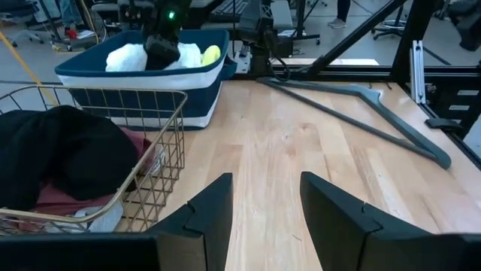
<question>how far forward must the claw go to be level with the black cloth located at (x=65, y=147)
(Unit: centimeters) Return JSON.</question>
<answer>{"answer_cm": 16.1}</answer>
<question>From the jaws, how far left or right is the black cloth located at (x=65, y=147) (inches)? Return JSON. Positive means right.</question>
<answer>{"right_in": -8.5}</answer>
